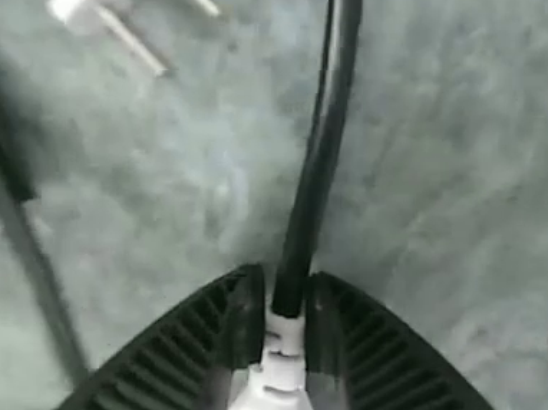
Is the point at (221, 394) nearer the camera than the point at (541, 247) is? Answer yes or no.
yes
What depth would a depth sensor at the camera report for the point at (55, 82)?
12.3 cm
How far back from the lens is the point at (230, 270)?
13.3 cm
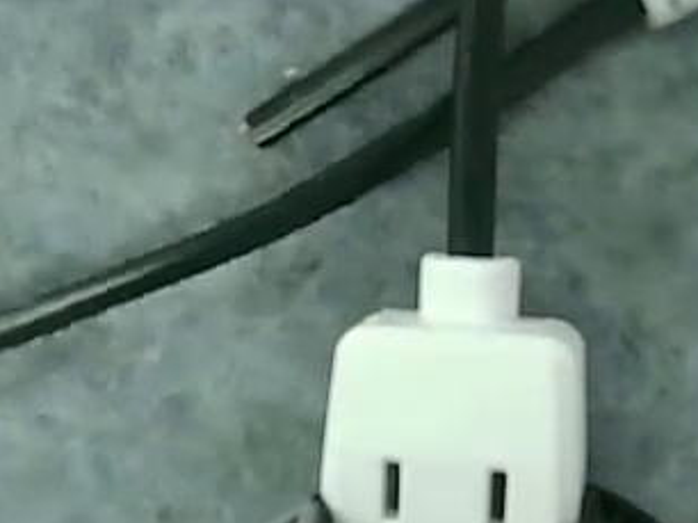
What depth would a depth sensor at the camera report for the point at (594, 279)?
12.4 cm
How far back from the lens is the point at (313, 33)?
11.9 cm
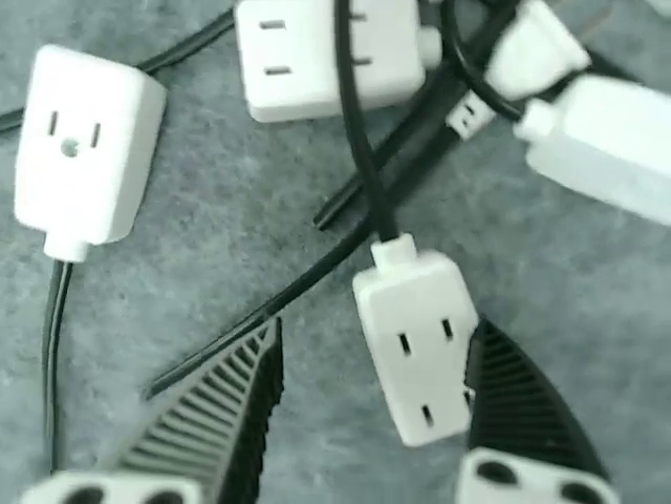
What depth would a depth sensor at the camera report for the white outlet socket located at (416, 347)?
10.7 cm
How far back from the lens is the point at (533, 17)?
10.7 cm
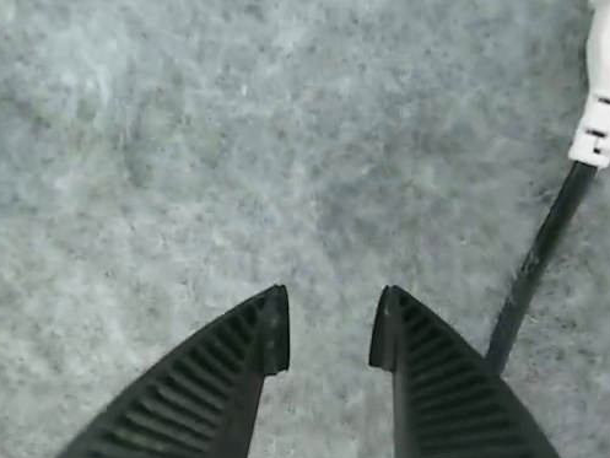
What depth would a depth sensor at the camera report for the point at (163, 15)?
13.5 cm
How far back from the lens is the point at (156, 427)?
8.8 cm
